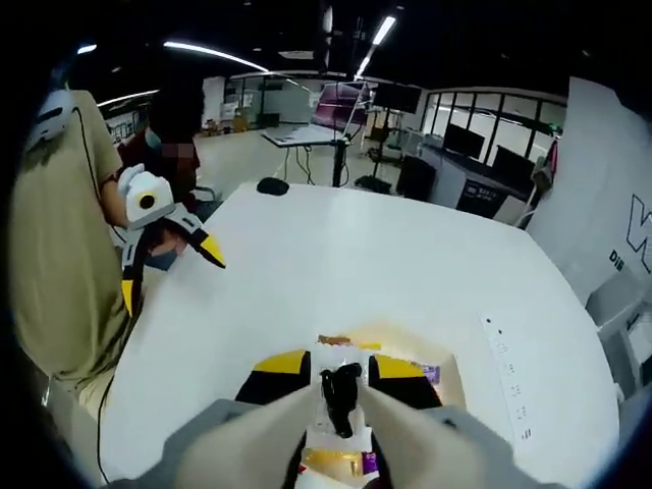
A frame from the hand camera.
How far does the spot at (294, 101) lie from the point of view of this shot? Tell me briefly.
It's 423.0 cm away.
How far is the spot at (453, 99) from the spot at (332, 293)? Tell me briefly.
Around 590.9 cm, point to point.
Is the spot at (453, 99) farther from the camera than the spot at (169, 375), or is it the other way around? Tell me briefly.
The spot at (453, 99) sits farther back.
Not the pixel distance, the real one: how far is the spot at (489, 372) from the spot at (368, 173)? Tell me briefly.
Looks like 328.2 cm.
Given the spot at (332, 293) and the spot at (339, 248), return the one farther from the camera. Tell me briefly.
the spot at (339, 248)
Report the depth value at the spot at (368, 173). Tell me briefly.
315.2 cm from the camera.
